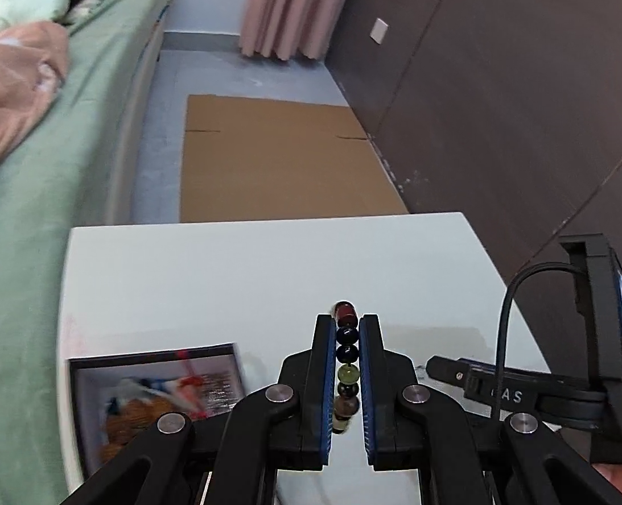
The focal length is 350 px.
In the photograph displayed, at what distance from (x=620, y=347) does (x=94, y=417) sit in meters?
0.288

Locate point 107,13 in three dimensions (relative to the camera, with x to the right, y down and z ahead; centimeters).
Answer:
(-49.4, -53.9, 57.0)

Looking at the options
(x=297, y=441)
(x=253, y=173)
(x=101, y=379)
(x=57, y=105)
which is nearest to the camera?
(x=297, y=441)

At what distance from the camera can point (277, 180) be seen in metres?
1.025

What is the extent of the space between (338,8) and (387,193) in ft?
3.126

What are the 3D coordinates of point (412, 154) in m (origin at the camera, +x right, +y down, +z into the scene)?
(0.318, -0.308, 1.045)

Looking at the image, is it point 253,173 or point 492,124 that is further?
point 253,173

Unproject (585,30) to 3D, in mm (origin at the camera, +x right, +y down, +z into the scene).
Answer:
(544, -448, 434)

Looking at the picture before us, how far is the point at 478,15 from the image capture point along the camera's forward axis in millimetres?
695

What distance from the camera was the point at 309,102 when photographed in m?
1.357

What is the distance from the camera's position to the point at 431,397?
0.074m

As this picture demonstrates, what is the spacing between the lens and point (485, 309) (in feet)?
1.089

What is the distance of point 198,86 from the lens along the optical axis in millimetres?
1241

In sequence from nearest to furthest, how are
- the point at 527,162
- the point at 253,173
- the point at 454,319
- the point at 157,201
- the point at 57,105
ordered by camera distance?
the point at 454,319
the point at 57,105
the point at 527,162
the point at 157,201
the point at 253,173

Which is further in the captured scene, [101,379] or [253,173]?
[253,173]

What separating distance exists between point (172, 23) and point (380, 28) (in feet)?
3.120

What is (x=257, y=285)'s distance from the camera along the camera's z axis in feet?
0.956

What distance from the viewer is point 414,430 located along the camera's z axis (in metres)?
0.067

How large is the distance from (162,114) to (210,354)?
113.9cm

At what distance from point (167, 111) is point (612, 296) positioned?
1.292m

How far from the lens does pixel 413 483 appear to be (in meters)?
0.216

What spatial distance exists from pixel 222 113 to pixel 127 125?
0.595m

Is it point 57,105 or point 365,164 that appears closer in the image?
point 57,105
